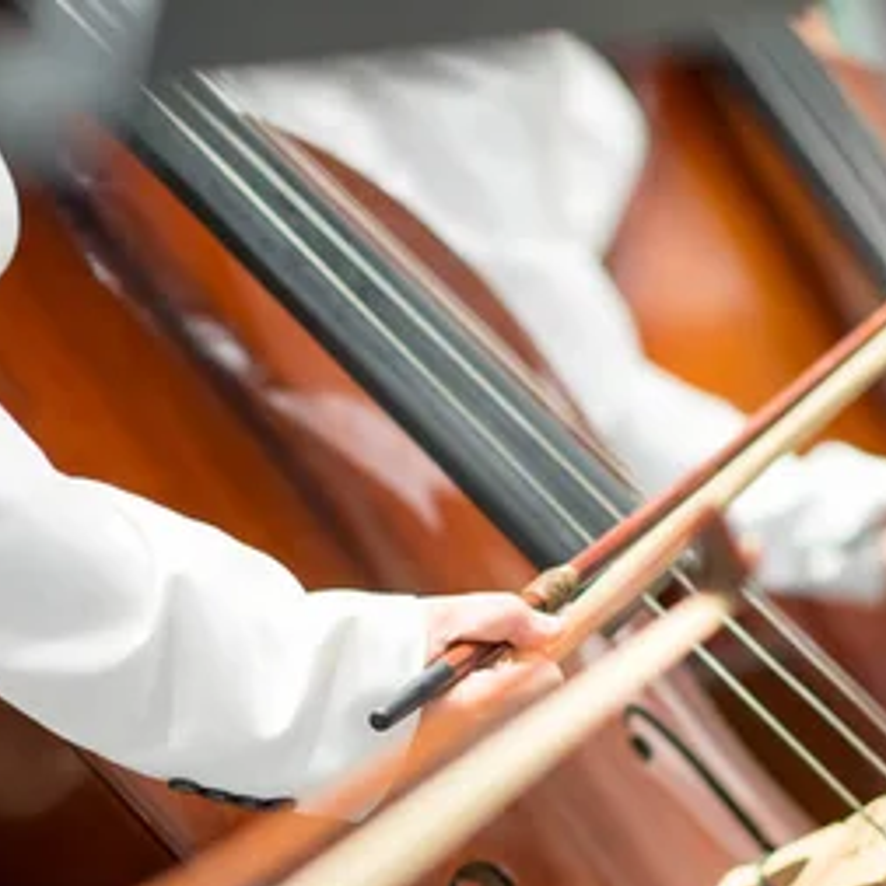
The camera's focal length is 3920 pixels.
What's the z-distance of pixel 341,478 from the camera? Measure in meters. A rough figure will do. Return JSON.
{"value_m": 2.6}
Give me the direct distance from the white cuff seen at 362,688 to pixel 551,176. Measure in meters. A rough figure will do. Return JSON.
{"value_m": 1.2}
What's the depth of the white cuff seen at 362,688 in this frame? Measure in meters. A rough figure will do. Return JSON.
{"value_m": 2.3}
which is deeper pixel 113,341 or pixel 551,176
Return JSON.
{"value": "pixel 551,176"}
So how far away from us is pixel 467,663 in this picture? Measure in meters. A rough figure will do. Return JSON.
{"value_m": 2.3}
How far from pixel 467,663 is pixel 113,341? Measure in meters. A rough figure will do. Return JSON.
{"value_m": 0.4}
